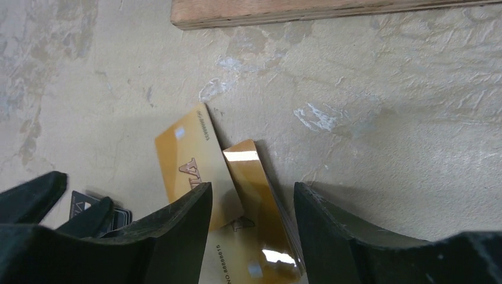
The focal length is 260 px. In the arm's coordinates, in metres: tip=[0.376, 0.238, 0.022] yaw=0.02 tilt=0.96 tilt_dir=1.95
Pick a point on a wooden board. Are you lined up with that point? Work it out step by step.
Wooden board: at (196, 14)
Where the gripper would land if lowered vertically: (258, 189)
Error right in the image ≈ -0.043 m
Error up in the image ≈ 0.116 m
Image right, in the arm's axes = (cos(yaw), sin(yaw)) = (cos(0.02), sin(0.02)) = (1.000, 0.020)
Image up, in the arm's axes = (-sin(yaw), cos(yaw)) = (-0.020, 1.000)
Move = error right × image right + error up × image up = -0.043 × (1.000, 0.020) + 0.116 × (-0.020, 1.000) = (-0.045, 0.115) m
Goal = tip + move = (0.376, 0.238) + (-0.045, 0.115) = (0.331, 0.353) m
Distance to move = √((-0.045)² + 0.115²) = 0.123 m
Lined up (within 0.02 m)? 0.123 ≥ 0.02, so no
